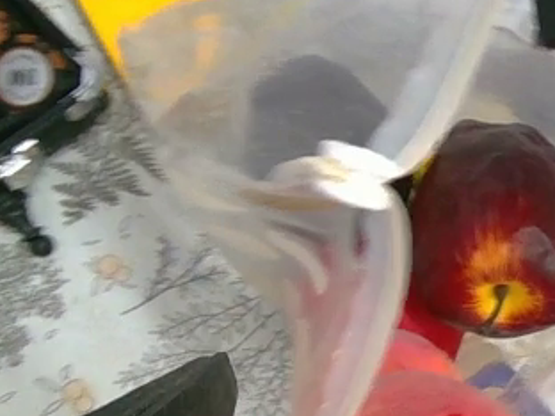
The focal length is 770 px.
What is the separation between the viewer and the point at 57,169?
1.351ft

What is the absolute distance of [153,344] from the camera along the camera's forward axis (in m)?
0.384

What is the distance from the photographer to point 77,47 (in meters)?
0.392

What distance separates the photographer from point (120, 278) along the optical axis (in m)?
0.394

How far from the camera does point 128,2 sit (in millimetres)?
432

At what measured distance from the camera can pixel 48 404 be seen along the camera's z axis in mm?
372

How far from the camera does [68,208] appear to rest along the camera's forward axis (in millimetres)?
405

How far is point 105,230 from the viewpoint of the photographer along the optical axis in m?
0.402

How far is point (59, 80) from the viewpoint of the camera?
397mm
